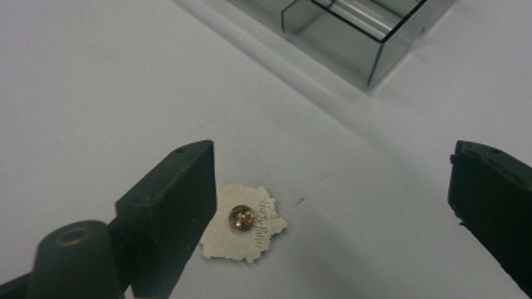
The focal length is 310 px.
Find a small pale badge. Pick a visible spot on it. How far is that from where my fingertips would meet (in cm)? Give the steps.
Where the fingertips would meet: pixel (328, 156), depth ≈ 11.2 cm
Small pale badge: pixel (245, 223), depth ≈ 14.0 cm
Forward = object depth - fingertip depth = 14.0 - 11.2 = 2.8 cm
Right of the fingertips ≈ -3.5 cm
Down from the fingertips ≈ 3.1 cm
Distance = √(forward² + right² + down²) = √(2.8² + (-3.5)² + 3.1²) = 5.4 cm
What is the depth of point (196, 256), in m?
0.140
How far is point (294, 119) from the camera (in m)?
0.173
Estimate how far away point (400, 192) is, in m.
0.156
